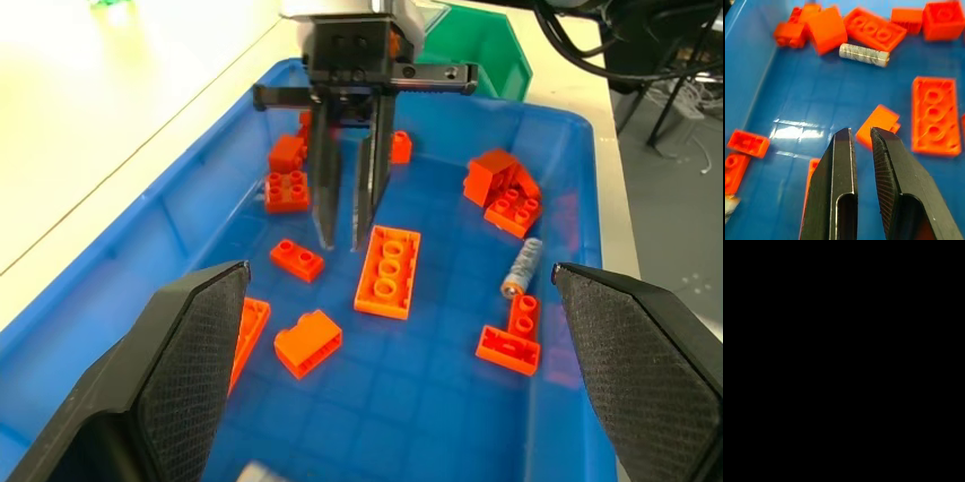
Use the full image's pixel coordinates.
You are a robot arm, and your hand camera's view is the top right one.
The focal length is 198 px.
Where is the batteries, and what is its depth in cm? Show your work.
Pixel: (863, 54)
Edges: (839, 49), (888, 60)
Size in pixels = sqrt((888 - 839)^2 + (60 - 49)^2) = 50 px
Actual size ≈ 5.2 cm
Distance = focal length * actual size / size in pixels = 198 * 5.2 / 50 = 20.6 cm
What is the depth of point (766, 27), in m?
0.215
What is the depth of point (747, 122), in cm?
20.1
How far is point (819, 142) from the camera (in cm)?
18.2
